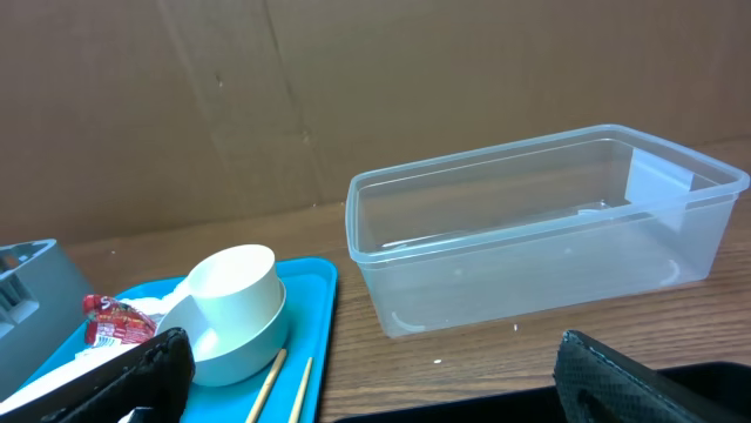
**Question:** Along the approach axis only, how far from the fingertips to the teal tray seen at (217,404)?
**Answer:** 147 millimetres.

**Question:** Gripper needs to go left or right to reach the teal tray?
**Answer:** Left.

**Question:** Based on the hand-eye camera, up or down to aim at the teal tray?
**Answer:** Down.

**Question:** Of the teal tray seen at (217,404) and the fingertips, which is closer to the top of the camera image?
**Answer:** The fingertips.

